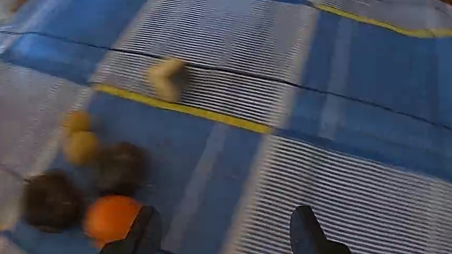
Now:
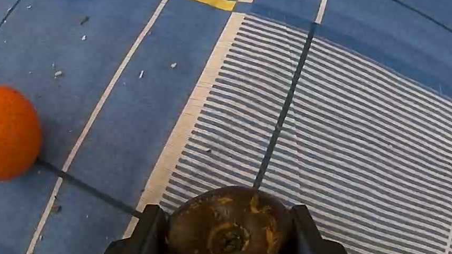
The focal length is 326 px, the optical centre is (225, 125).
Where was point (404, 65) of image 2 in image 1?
[389, 157]
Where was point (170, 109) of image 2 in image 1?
[233, 206]
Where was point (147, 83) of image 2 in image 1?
[215, 190]
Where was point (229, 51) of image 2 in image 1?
[268, 164]
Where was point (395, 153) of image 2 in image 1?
[383, 219]
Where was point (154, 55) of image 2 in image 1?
[217, 170]
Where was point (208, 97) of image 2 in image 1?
[257, 197]
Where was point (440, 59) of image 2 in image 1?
[417, 145]
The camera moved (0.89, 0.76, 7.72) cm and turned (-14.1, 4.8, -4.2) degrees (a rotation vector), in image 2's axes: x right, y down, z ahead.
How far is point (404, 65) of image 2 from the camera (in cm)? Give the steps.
Same point in image 1: (389, 157)
Lens distortion: too large to triangulate
Depth by eye: about 14.7 cm
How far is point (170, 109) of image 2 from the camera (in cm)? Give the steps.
Same point in image 1: (233, 206)
Lens distortion: small
With the camera's turn undone = (233, 206) rotated by (14.1, -4.8, 4.2) degrees = (203, 124)
Disparity in x = 203 - 170 = 33 px
Pixels from centre = 203 - 225 = -22 px
Depth = (focal length * move right - pixels from centre * move ahead) / disparity = (326 * 0.89 - (-22) * 7.72) / 33 = (290.14 - (-169.84)) / 33 = 459.98 / 33 = 13.9 cm
